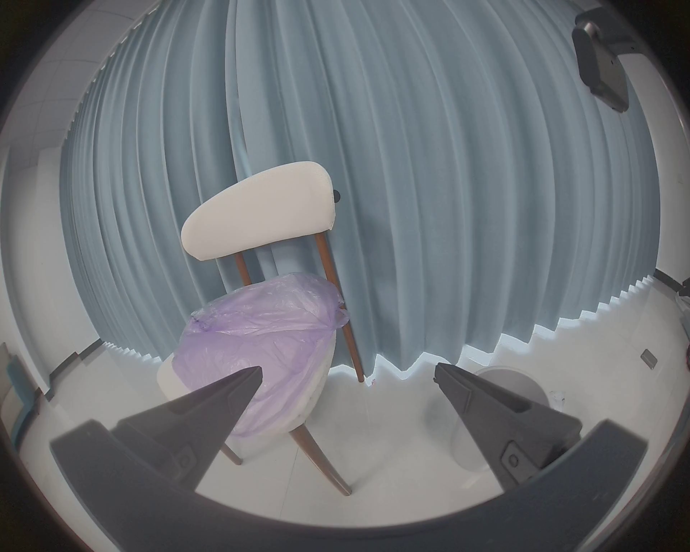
Q: From this vantage point, how far off is the spot at pixel (391, 305) (centimetres)? No need to be exact. Tell me briefly.
A: From the viewpoint of this photo, the spot at pixel (391, 305) is 61 cm away.
Q: Less than 30 cm between the lens and the spot at pixel (254, 177)?
A: No
Q: Check whether the distance from the camera to the spot at pixel (387, 122) exceeds 20 cm.
A: Yes
Q: So how far away from us is the spot at pixel (428, 199) in this picture (centimetres)? No need to be exact. Tell me briefly.
A: The spot at pixel (428, 199) appears at a camera distance of 51 cm.
